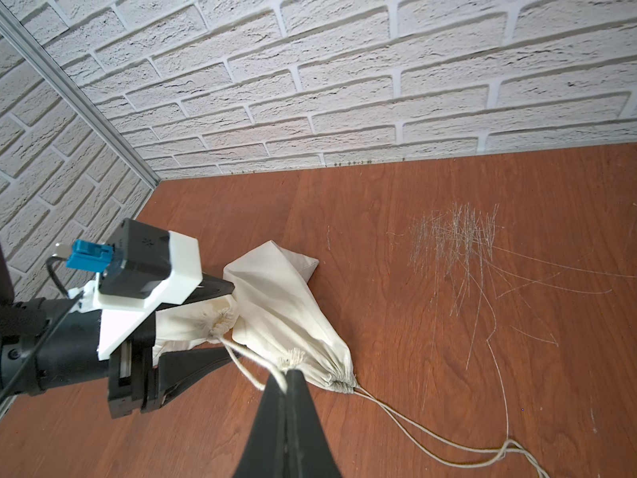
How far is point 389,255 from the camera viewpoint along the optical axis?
18.38 inches

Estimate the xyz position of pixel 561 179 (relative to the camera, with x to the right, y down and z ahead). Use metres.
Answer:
(0.374, -0.087, 0.465)

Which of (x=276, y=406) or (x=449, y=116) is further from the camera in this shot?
(x=449, y=116)

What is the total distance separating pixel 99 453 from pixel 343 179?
2.099 ft

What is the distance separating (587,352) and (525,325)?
0.06 m

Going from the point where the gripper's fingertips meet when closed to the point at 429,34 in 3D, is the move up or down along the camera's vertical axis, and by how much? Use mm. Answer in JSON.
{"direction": "up", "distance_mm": 339}

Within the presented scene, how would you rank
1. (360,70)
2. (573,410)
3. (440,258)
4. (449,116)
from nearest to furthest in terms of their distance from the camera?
1. (573,410)
2. (440,258)
3. (360,70)
4. (449,116)

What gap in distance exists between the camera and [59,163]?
61.6 centimetres

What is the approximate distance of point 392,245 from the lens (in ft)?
1.57

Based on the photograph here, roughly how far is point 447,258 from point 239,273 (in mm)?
323

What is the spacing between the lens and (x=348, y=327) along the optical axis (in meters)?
0.42

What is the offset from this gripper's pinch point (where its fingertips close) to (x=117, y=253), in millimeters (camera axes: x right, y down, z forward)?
(-103, -41, 45)

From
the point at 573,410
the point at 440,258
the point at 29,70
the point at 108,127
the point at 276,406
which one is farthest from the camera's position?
the point at 108,127

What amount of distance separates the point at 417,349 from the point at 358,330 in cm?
8.1

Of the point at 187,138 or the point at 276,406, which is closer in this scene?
the point at 276,406

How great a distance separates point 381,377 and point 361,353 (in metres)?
0.04

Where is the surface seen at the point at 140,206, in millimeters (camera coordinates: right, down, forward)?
(-598, -103, 834)

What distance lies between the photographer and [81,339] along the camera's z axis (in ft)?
0.56

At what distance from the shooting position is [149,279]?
14.3 centimetres

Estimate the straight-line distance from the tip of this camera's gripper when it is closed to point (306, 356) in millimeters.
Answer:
291

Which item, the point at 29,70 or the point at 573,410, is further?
the point at 29,70

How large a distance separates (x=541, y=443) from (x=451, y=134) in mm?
445

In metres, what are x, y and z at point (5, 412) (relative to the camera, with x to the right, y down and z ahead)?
(-0.660, 0.344, 0.495)

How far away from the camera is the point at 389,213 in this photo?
51.6 centimetres

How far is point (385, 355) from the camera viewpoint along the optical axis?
0.38 meters

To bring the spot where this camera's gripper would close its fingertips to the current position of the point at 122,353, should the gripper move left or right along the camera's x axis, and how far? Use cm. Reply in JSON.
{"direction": "left", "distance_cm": 13.0}

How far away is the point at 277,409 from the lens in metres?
0.07
